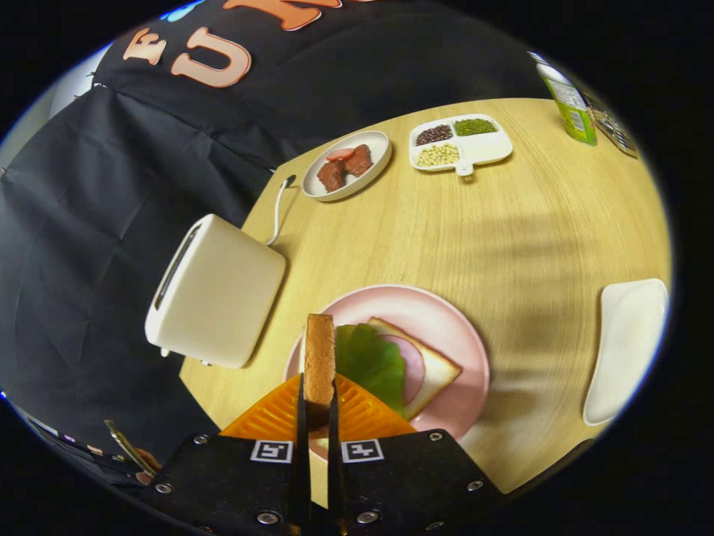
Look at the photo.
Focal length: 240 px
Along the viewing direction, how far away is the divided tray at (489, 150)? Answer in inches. 10.2 inches
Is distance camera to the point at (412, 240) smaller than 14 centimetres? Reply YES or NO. NO
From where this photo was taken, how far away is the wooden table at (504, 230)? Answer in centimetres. 21.6 centimetres
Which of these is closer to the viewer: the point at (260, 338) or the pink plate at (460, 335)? the pink plate at (460, 335)
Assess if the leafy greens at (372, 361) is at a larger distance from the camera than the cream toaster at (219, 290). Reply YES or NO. NO
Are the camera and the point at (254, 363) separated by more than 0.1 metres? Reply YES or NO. YES
